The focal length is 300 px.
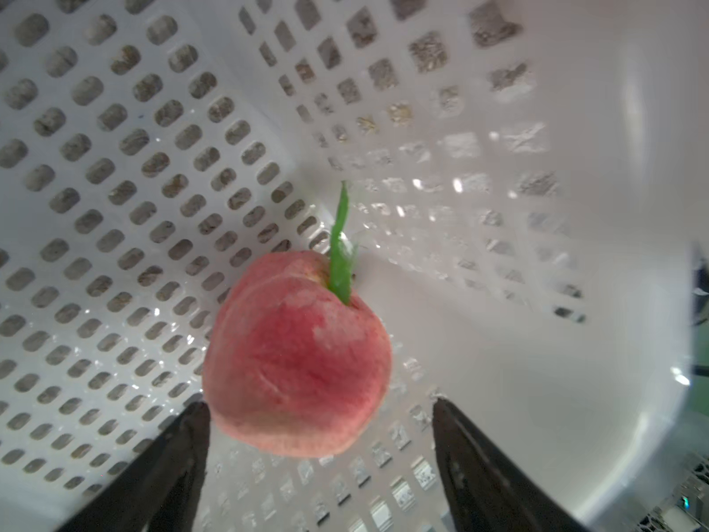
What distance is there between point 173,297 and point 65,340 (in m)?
0.04

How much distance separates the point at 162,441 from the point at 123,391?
81 millimetres

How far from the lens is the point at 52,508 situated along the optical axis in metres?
0.14

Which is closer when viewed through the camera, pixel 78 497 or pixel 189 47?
pixel 189 47

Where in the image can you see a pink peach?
[295, 355]

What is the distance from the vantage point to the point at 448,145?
74 mm

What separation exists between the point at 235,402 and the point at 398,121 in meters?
0.09

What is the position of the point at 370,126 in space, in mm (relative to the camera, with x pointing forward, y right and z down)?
(87, 4, -39)

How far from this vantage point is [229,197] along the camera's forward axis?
0.393 ft

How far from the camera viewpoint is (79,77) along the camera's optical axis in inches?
3.47

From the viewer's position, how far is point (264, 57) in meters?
0.10

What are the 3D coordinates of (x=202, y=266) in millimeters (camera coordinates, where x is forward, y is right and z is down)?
(125, -67, 0)

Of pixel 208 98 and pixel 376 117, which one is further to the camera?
pixel 208 98

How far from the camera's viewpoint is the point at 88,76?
0.09 metres

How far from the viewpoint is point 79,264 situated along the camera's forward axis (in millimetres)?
104

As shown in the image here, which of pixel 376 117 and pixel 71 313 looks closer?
pixel 376 117

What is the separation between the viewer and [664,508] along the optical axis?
0.56 metres

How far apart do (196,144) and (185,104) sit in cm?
1.3
